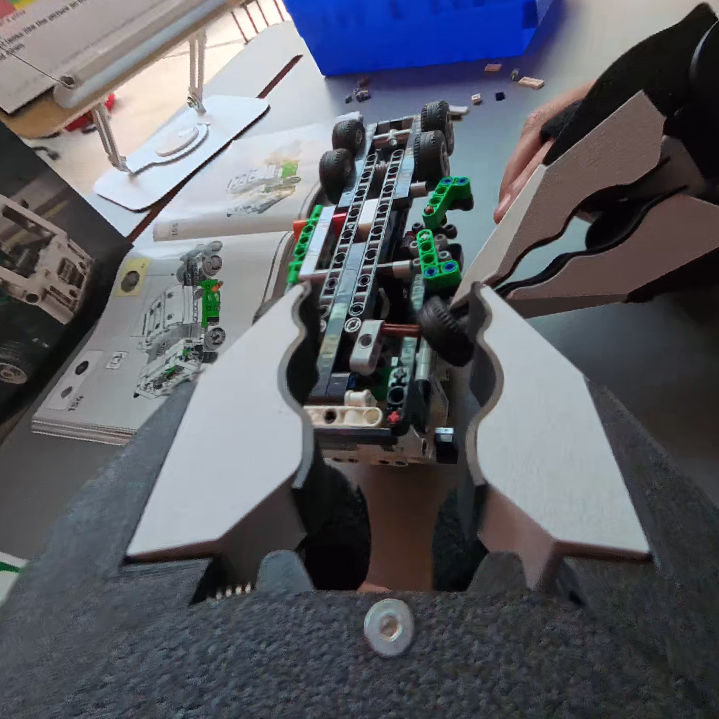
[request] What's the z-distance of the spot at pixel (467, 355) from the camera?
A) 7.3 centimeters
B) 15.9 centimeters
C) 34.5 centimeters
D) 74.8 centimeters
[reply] B
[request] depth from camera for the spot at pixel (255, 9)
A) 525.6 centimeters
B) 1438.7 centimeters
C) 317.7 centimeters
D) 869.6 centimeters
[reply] C
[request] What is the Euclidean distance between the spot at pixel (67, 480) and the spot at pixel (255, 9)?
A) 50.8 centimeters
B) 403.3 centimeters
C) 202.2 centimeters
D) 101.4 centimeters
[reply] B
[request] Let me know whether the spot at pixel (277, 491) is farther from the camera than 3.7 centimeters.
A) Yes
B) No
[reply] A
